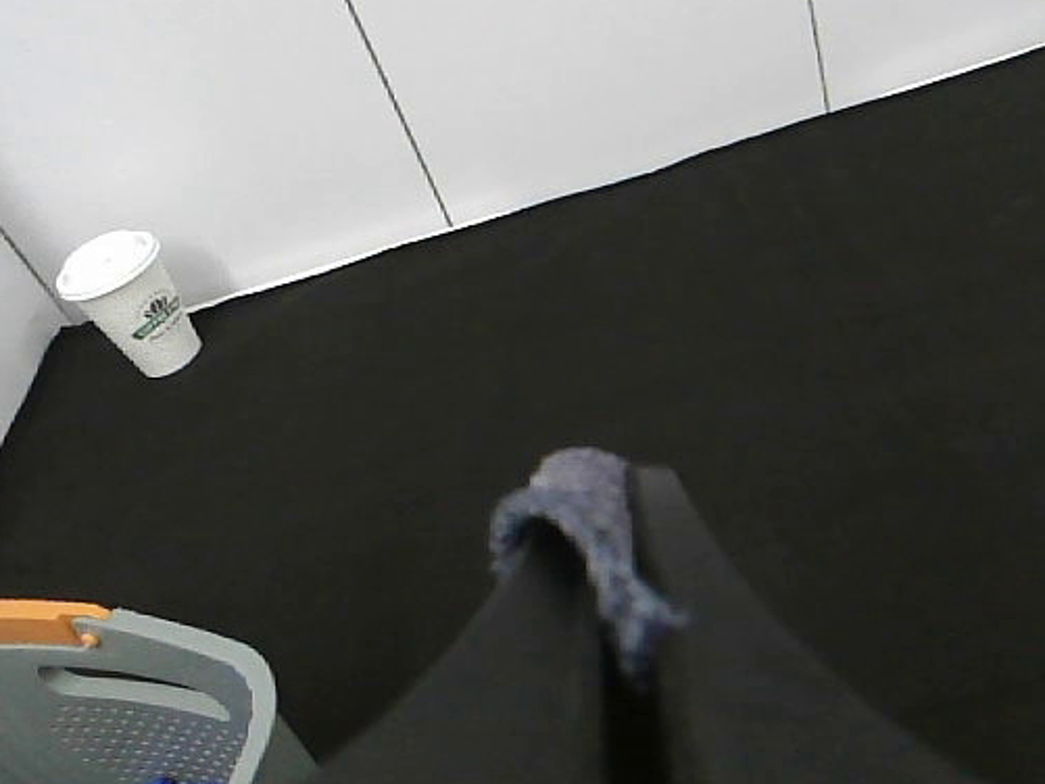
Where along the depth axis is the blue cloth at (576, 491), counting from the camera?
A) 23.7 centimetres
B) 4.9 centimetres
C) 10.8 centimetres
D) 2.2 centimetres
C
Guess how far the paper cup at (117, 278) is from the lens.
A) 90.7 centimetres
B) 63.9 centimetres
C) 128.7 centimetres
D) 45.0 centimetres
A
How much is the width of the paper cup at (117, 278)?
A) 7.6 centimetres
B) 11.0 centimetres
C) 22.8 centimetres
D) 15.8 centimetres
A
If you measured straight from the grey perforated basket at (61, 730) to the blue cloth at (576, 491) with a ruler, what would you get?
A) 31.1 centimetres
B) 57.3 centimetres
B
For this image, determine the depth of the grey perforated basket at (61, 730).
A) 79.4 centimetres
B) 55.1 centimetres
C) 38.3 centimetres
D) 26.6 centimetres
B
Can you estimate how long the paper cup at (117, 278) is?
A) 6.7 centimetres
B) 13.6 centimetres
B
